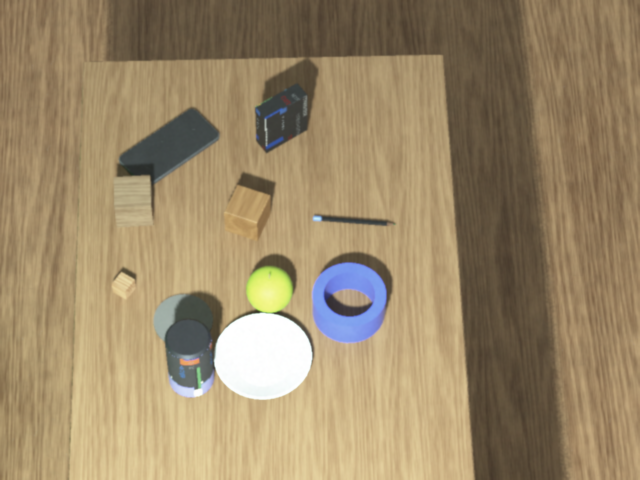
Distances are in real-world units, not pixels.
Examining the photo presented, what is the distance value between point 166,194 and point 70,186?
79.2 centimetres

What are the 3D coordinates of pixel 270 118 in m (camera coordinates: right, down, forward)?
(-0.075, -0.185, 3.292)

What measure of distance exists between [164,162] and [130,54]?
37.01 inches

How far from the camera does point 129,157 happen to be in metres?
3.349

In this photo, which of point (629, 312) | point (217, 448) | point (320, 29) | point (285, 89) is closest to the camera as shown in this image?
point (217, 448)

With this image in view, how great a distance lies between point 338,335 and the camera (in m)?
3.174

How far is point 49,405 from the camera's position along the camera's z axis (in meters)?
3.835

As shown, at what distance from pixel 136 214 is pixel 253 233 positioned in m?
0.179

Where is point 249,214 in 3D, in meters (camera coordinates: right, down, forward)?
(-0.105, -0.038, 3.242)

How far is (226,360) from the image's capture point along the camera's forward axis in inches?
124.29

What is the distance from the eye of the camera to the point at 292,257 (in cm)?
326.5

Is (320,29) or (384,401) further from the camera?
(320,29)

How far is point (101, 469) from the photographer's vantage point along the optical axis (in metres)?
3.077

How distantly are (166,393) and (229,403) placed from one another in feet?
0.305

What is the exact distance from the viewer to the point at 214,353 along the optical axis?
3.177 m

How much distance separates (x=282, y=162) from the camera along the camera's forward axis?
335.6 centimetres

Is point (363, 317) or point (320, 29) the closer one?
point (363, 317)
